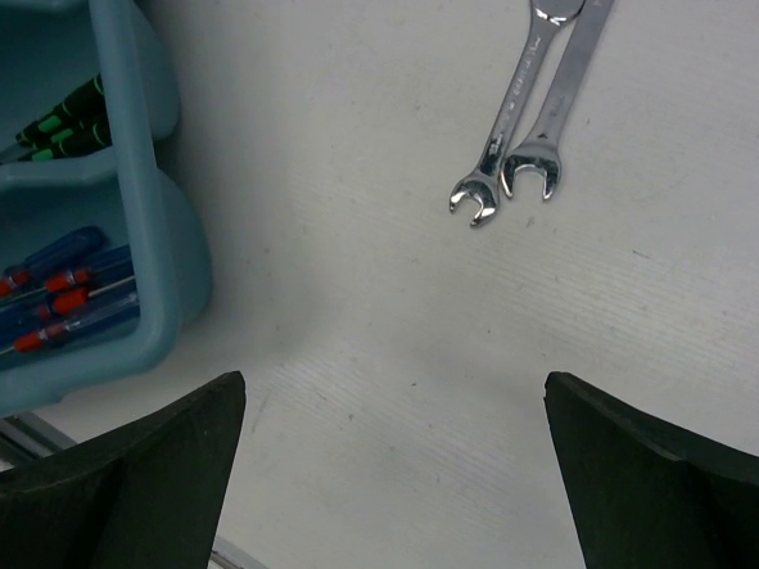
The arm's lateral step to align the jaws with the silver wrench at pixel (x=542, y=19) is 8.9 centimeters to the right.
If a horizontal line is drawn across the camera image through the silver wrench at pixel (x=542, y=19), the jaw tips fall below it.
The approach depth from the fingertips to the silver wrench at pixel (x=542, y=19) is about 24.2 centimeters.
